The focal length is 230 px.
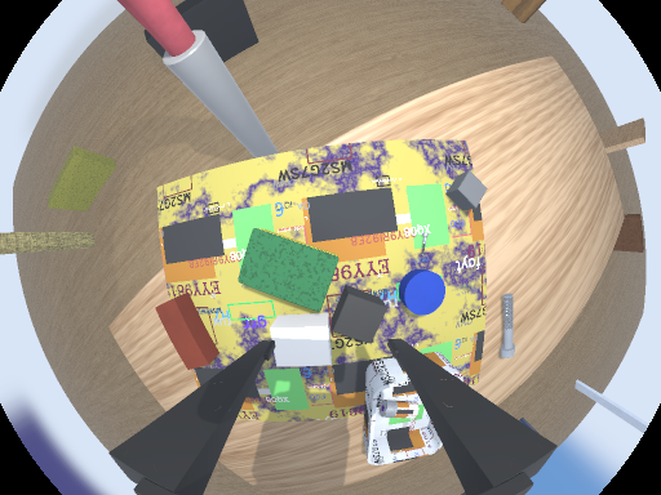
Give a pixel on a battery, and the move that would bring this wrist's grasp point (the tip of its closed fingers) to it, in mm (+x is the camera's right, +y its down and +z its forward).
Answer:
(399,409), offset (92, 160, 116)

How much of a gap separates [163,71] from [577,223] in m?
2.172

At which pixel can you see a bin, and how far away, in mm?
(398, 431), 266 mm

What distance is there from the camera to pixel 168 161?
3.206 feet

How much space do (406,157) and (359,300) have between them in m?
0.177

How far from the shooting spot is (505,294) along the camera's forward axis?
254 millimetres

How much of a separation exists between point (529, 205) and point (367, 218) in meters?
0.272

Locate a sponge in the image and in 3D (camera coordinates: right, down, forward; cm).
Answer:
(288,268), at (-4.2, 2.1, 22.2)

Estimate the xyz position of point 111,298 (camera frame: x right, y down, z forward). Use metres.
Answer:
(-1.500, 0.350, 1.013)

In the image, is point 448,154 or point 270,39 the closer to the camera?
point 448,154

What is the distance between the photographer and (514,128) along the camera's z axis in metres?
0.249

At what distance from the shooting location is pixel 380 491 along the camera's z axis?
109.1 centimetres

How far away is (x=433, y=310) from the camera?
0.776 feet

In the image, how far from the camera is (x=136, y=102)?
95.2 cm

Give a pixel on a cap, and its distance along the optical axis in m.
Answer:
(422, 291), 0.236 m

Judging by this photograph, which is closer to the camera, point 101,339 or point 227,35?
point 227,35

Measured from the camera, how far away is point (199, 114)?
96.5 cm

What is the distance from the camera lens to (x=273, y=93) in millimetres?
963

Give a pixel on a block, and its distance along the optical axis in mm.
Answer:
(302,339), 216 mm

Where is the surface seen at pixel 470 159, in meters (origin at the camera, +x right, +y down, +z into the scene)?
(0.190, -0.120, 0.251)

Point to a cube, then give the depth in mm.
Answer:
[358,315], 216 mm

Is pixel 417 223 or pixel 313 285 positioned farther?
pixel 417 223

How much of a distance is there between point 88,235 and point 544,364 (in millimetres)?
3533
